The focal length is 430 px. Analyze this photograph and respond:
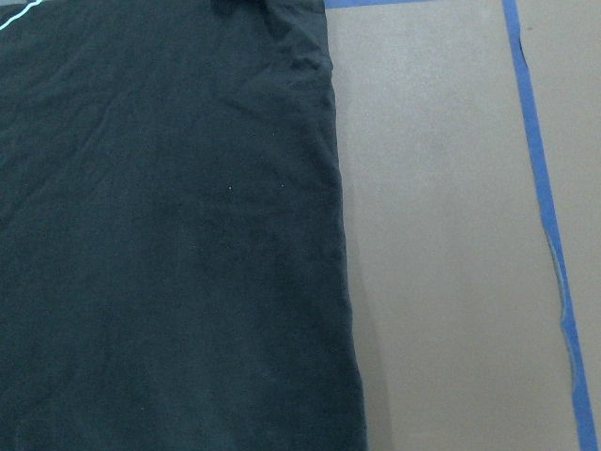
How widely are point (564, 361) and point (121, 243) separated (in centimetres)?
29.2

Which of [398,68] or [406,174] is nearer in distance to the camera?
[406,174]

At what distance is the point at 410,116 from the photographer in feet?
1.032

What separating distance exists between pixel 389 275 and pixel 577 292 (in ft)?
0.380

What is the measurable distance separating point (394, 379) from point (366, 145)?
15.8 cm

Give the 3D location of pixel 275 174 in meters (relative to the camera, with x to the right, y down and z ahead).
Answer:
(-0.018, -0.035, 0.307)

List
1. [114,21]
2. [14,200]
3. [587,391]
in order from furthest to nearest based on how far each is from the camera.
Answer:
[114,21] > [14,200] > [587,391]

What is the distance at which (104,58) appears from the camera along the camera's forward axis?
344mm

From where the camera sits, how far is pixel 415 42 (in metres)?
0.332

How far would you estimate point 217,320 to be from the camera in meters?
0.279

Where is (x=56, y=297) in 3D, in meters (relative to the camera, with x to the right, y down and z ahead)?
(-0.165, 0.049, 0.291)

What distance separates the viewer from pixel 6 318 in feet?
0.951

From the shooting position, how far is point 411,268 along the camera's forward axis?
283 millimetres

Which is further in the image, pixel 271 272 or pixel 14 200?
pixel 14 200

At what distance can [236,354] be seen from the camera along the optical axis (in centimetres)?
27.2

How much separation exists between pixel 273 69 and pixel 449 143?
142 millimetres

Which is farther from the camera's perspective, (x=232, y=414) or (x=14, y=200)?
(x=14, y=200)

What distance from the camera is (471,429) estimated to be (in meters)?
0.252

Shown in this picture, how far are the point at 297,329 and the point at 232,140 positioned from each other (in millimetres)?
144

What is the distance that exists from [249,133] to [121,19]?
6.00 inches

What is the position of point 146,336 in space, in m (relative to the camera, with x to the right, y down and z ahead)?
(-0.100, 0.073, 0.279)

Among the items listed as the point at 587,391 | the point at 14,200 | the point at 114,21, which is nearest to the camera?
the point at 587,391

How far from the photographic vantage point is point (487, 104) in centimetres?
31.2
